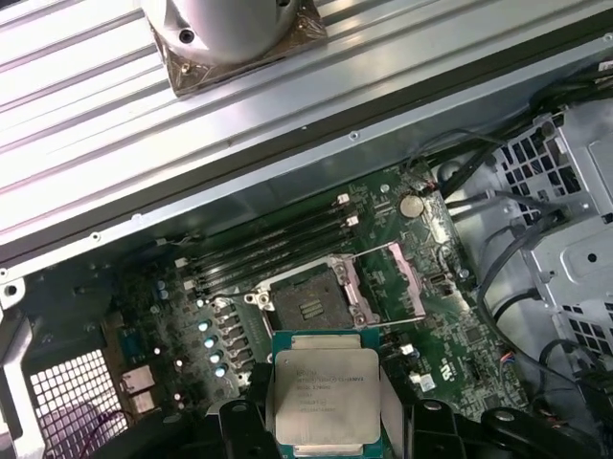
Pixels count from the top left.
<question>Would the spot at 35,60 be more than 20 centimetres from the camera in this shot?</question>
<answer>Yes.</answer>
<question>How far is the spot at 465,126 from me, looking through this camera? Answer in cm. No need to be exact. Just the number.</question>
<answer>30</answer>
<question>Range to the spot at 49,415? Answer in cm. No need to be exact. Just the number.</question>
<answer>22</answer>
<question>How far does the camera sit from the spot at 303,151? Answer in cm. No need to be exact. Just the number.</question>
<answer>19</answer>
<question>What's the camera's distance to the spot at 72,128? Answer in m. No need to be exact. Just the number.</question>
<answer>0.37</answer>
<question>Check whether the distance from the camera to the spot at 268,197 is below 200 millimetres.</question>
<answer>No.</answer>
